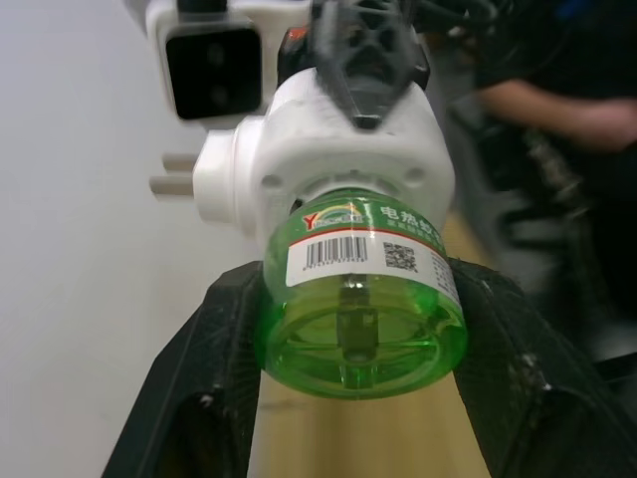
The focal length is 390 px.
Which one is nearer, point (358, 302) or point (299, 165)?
point (358, 302)

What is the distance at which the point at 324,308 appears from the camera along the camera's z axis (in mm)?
68

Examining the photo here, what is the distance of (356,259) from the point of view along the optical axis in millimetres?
69

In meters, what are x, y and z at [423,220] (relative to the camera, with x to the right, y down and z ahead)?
(0.021, -0.003, 0.079)

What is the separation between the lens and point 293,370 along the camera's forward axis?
0.080 m

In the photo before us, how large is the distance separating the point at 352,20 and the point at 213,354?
92mm

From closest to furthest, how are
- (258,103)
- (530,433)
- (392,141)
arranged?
(530,433) → (392,141) → (258,103)

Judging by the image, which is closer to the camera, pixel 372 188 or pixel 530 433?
pixel 530 433

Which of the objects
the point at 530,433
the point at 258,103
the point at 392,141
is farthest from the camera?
the point at 258,103

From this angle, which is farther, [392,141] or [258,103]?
[258,103]

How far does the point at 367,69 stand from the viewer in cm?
9.7

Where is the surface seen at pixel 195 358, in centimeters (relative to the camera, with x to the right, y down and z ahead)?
(-1.9, 1.9, 6.2)

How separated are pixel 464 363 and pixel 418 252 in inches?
1.04

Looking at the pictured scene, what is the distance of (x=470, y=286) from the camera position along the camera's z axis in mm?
76

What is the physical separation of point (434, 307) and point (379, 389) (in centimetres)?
2.7

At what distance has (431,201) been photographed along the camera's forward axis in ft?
0.337

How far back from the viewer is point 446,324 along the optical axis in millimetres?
71

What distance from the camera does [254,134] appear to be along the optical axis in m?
0.120

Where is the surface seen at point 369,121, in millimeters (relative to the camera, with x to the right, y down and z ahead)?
(12, -26, 89)

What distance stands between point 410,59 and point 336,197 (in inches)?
1.72

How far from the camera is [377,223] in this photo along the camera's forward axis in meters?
0.077

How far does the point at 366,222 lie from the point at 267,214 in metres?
0.037
